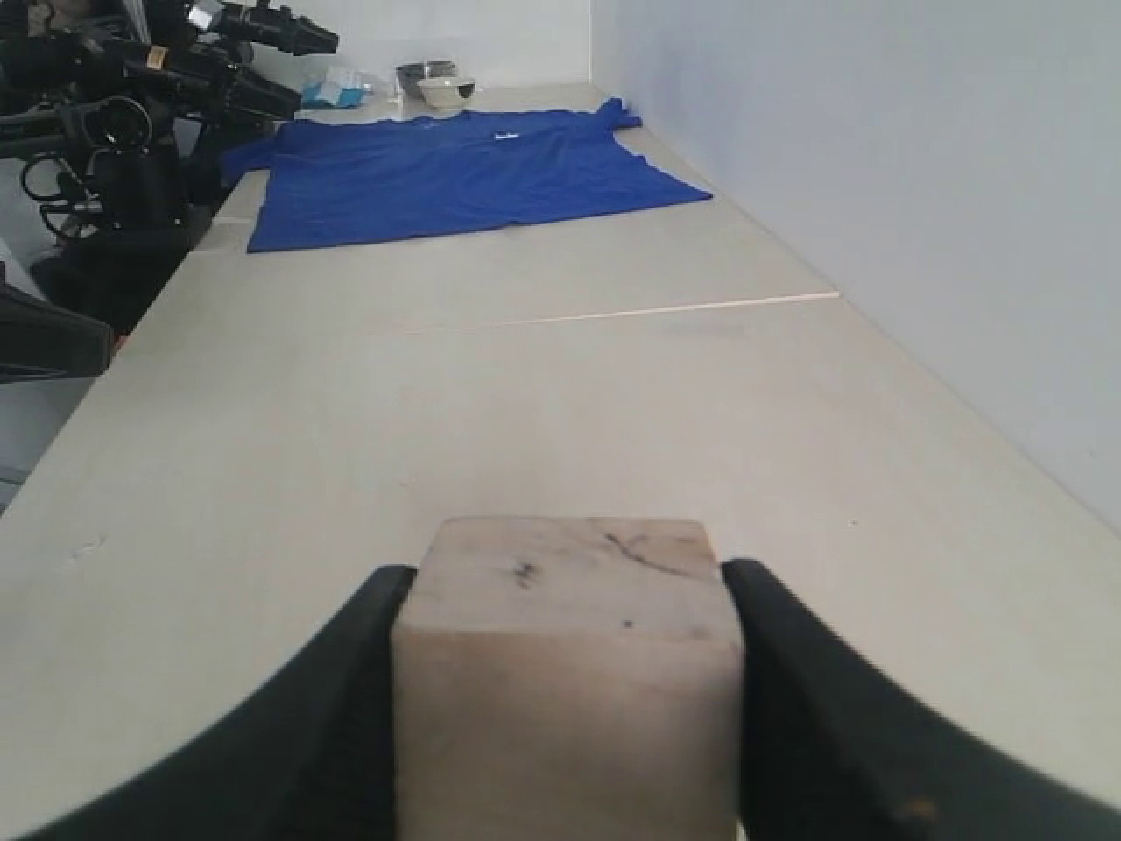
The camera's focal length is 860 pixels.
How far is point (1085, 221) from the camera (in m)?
0.535
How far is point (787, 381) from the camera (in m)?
0.712
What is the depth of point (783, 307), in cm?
84.5
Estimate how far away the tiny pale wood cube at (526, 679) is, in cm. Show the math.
True size ≈ 3.9 cm
Opposite edges: (394, 679), (741, 679)
Apparent size = 741 − 394 = 347 px
Depth = focal length × true size / apparent size = 860 × 3.9 / 347 = 9.7 cm
